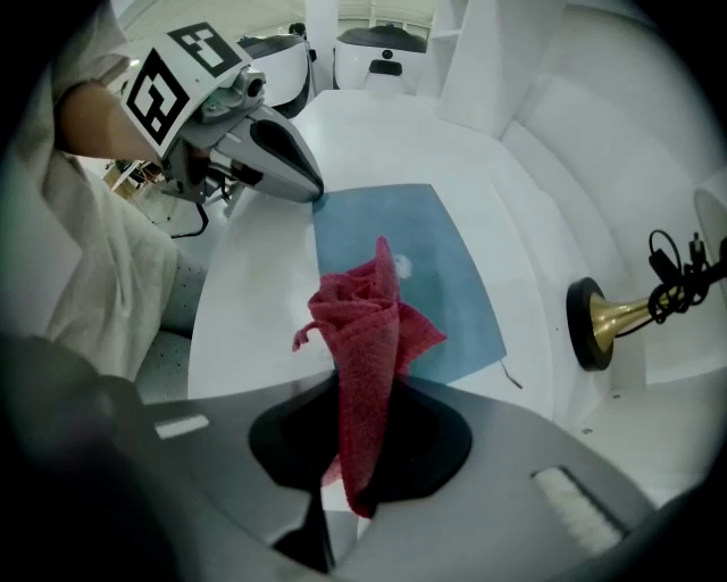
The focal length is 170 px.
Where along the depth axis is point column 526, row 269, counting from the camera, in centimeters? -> About 17 centimeters.
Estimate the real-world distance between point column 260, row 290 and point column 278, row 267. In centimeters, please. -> It comes to 3 centimeters.
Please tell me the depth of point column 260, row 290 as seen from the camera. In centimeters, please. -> That's 14 centimeters.
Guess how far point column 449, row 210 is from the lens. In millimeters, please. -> 191 millimeters or so.
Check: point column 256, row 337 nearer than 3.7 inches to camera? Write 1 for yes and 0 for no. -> 0
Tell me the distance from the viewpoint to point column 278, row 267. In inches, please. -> Looks like 6 inches.
